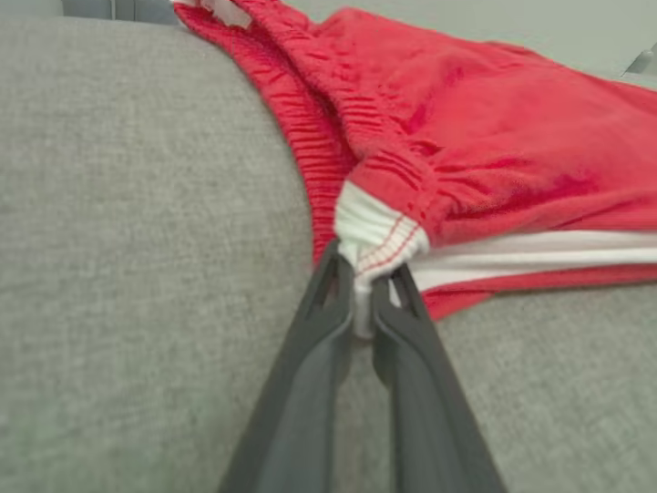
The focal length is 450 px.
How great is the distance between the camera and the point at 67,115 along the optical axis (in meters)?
0.12

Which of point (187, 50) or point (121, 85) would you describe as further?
point (187, 50)

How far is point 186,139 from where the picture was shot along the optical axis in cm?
13.0

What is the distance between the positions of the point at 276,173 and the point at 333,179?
0.02 metres

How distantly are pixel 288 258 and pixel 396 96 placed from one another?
86mm

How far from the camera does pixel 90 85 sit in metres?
0.14

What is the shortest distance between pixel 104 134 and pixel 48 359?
66 mm

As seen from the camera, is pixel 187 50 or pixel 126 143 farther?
pixel 187 50

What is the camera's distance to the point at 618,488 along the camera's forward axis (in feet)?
0.32

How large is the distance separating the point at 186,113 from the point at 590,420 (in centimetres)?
14.1

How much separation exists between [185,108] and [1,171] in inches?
2.12

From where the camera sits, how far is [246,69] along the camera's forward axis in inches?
6.53

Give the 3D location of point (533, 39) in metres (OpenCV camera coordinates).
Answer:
(0.348, -0.351, 0.718)

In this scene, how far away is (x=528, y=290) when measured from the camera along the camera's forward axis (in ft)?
0.43

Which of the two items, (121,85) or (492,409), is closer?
(492,409)

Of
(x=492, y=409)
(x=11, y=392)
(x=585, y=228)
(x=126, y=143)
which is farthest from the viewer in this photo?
(x=585, y=228)

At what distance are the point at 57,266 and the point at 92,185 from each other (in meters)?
0.03

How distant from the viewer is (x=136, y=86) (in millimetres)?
141

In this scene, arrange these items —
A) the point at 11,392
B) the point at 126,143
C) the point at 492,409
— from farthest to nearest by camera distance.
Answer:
1. the point at 126,143
2. the point at 492,409
3. the point at 11,392

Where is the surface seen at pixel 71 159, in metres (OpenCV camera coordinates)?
(-0.065, -0.022, 0.114)

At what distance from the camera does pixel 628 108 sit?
0.720 ft

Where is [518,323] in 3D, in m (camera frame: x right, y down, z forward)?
(0.052, 0.021, 0.120)

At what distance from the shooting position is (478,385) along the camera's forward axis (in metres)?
0.10
